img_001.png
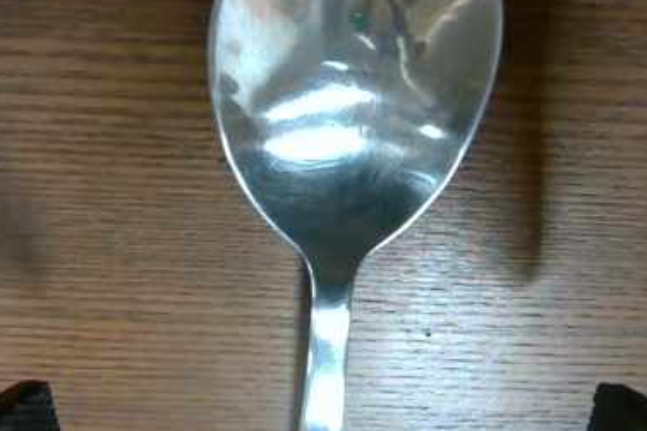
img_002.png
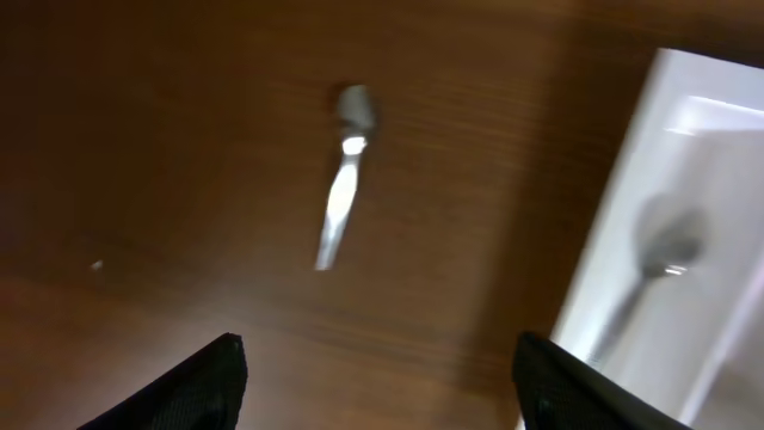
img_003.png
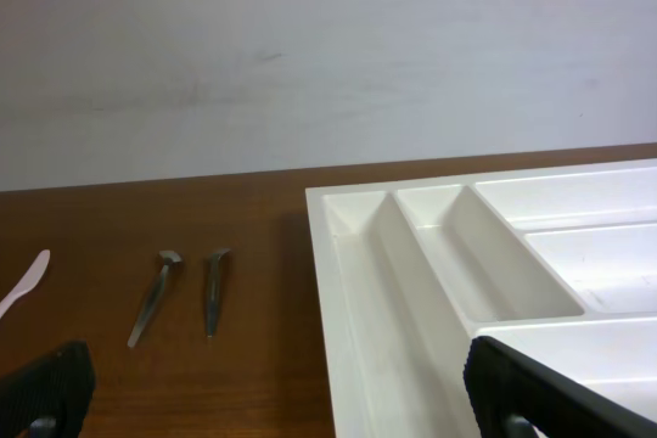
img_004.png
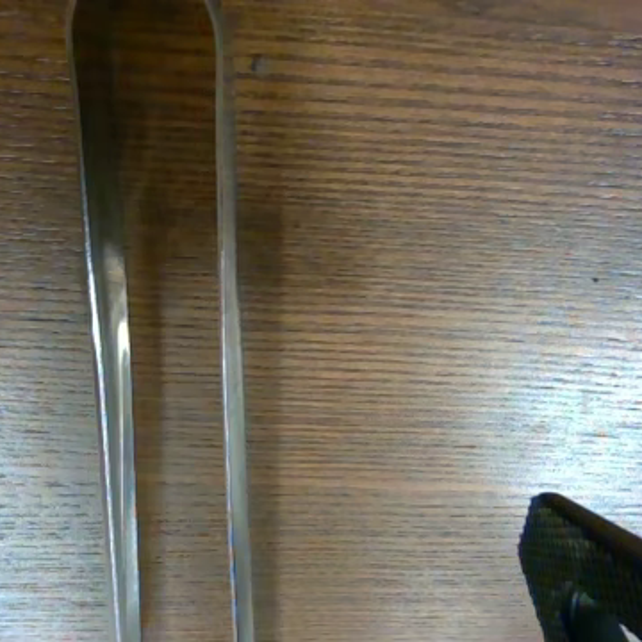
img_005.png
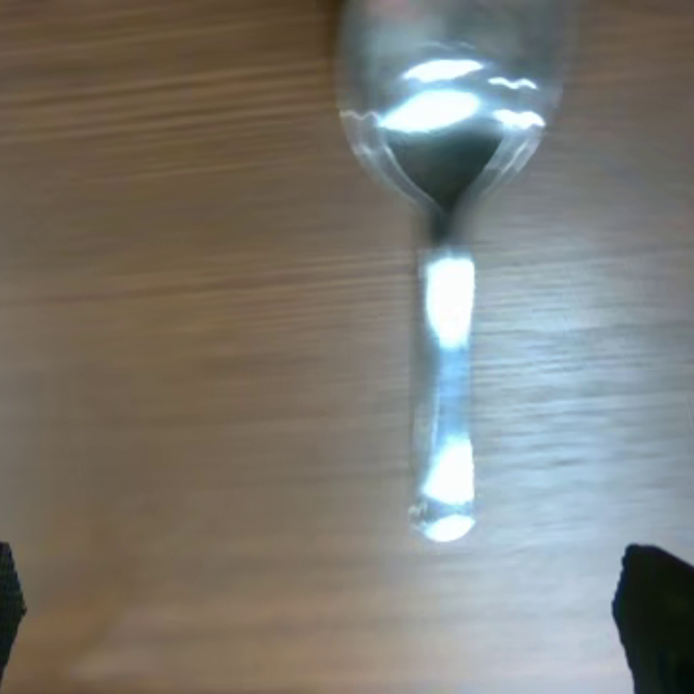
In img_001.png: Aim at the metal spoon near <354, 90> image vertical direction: Up.
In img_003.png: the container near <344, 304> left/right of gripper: Right.
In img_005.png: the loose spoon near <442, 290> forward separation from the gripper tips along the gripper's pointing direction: 9.2 centimetres.
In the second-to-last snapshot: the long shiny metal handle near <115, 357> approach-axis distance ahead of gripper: 3.5 centimetres.
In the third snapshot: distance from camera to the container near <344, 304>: 28.4 centimetres.
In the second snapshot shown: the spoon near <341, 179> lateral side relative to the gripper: Left.
